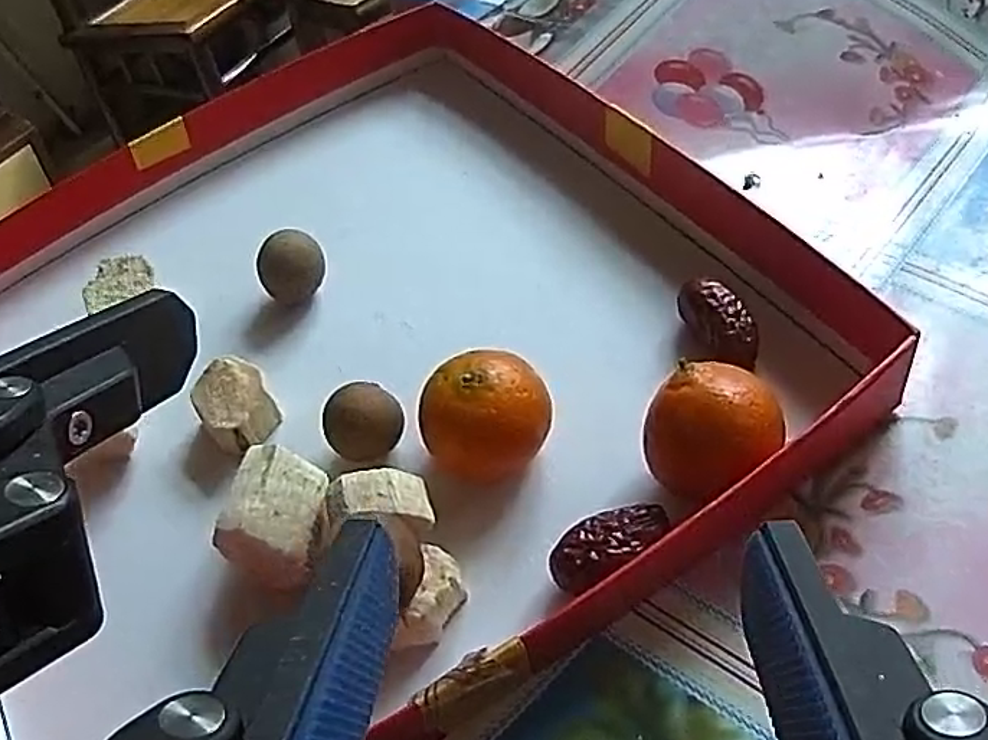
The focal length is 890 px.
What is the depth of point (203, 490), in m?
0.235
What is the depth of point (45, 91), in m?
1.699
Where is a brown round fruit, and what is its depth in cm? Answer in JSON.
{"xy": [360, 413], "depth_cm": 22.6}
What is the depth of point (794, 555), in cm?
10.8
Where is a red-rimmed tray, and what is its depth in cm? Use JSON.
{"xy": [480, 199], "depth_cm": 30.9}
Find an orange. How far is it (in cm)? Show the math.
Position in the image: (488, 413)
Opposite edges: (418, 415), (552, 415)
Size in pixels = 552 - 418 = 134 px
Actual size ≈ 3.3 cm
Depth = focal length * actual size / size in pixels = 890 * 3.3 / 134 = 21.9 cm
